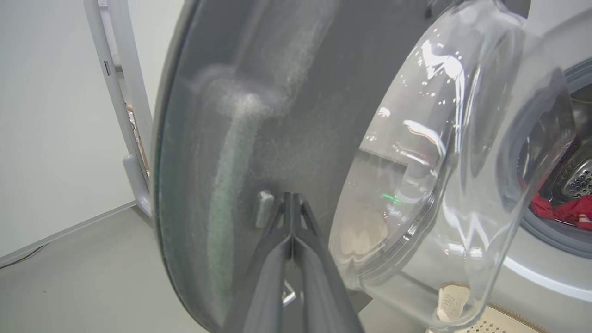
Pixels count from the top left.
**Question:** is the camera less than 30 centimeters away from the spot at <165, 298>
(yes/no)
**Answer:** No

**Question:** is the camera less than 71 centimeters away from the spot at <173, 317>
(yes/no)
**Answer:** Yes

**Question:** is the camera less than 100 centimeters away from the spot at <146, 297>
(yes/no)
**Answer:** Yes

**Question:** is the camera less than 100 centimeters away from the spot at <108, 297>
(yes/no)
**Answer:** Yes

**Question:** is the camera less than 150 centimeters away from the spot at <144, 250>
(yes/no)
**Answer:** Yes

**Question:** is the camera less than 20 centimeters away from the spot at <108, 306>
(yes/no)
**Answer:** No

